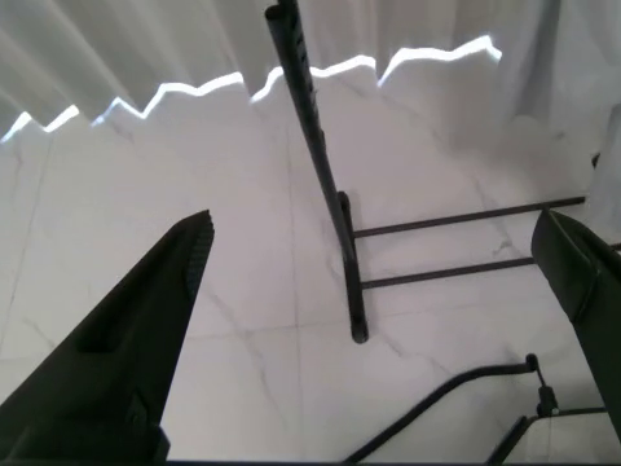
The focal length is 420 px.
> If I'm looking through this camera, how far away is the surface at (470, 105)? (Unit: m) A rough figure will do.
Approximately 1.24m.
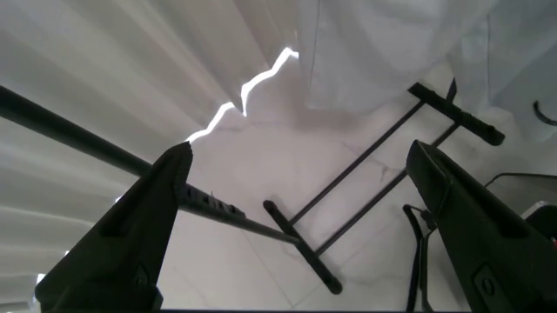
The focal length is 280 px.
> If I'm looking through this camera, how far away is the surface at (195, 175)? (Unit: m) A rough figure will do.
Approximately 1.25m.
